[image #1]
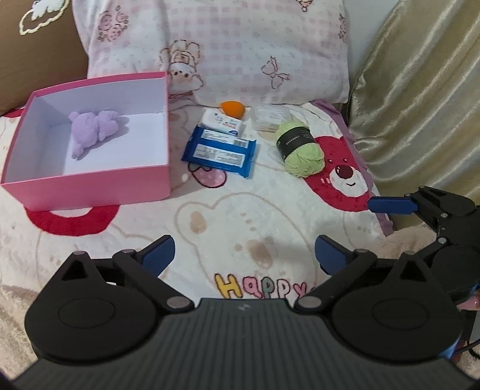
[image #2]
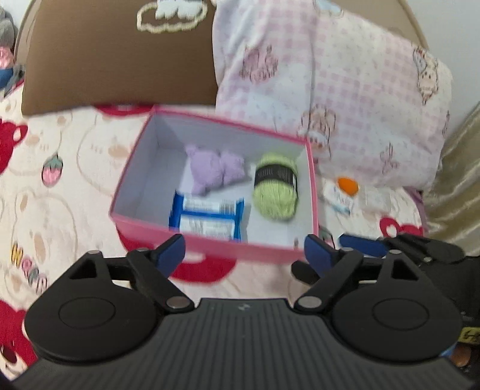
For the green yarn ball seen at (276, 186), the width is 7.8 centimetres.
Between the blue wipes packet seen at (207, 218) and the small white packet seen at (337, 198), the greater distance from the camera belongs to the small white packet.
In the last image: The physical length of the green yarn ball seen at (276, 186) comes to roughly 12.0 centimetres.
